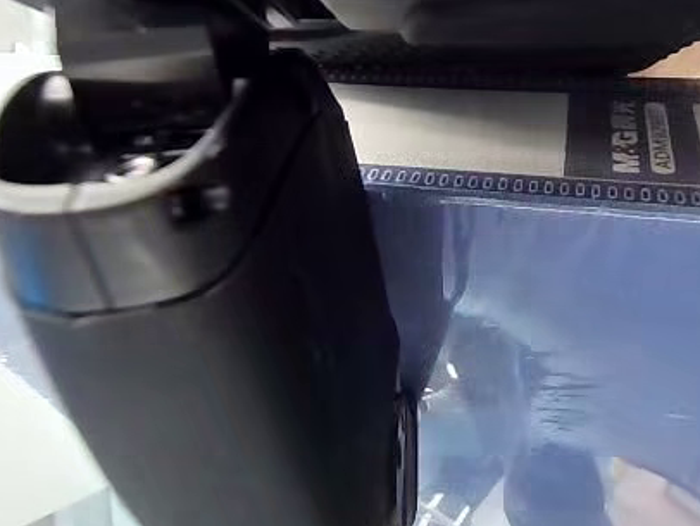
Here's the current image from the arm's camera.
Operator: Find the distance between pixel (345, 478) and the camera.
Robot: It's 0.076 m away.
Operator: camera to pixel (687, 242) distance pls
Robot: I'd estimate 0.071 m.
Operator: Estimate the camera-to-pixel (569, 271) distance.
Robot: I'd say 0.081 m.
